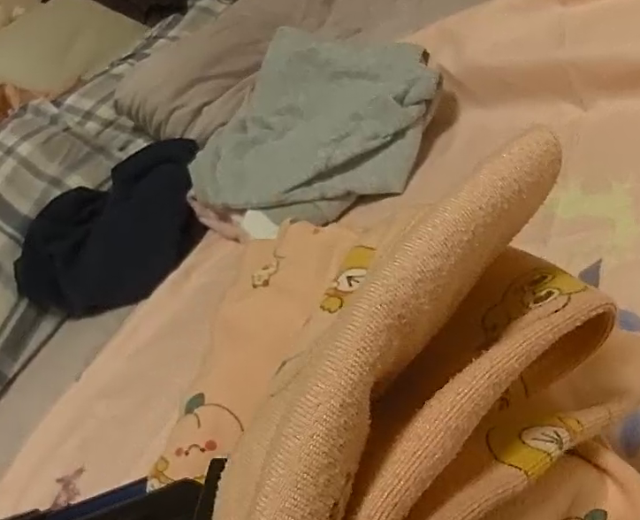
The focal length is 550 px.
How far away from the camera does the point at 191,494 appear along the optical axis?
0.442 feet

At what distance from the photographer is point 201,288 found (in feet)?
1.832

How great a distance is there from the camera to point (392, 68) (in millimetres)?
530

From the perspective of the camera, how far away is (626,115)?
401 millimetres

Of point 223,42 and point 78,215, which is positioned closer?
point 78,215

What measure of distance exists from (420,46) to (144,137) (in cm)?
54.3

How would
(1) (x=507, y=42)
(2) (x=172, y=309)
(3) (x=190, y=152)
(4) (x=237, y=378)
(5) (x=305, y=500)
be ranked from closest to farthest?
(5) (x=305, y=500) < (4) (x=237, y=378) < (1) (x=507, y=42) < (2) (x=172, y=309) < (3) (x=190, y=152)

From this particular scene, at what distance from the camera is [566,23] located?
1.437 feet

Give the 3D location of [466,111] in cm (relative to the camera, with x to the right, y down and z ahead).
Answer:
(15.0, -15.5, 53.4)

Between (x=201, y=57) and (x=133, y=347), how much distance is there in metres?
0.507

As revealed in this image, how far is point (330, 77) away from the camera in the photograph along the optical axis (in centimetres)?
57.5

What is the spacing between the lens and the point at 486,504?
0.248 ft

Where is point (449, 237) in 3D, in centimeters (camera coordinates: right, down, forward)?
(1.9, -0.4, 7.9)

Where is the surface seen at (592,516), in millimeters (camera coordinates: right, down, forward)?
(61, 53, 98)

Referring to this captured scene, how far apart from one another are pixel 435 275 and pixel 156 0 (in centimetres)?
131.0

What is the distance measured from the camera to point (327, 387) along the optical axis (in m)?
0.067

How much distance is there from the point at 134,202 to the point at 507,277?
581 mm

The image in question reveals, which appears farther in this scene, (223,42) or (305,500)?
(223,42)

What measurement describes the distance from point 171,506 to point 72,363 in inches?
20.66

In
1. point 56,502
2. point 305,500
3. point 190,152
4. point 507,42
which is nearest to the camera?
point 305,500

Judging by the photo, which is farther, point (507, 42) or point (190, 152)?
point (190, 152)

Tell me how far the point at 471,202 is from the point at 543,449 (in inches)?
1.73

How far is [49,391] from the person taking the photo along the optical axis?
56.4 cm
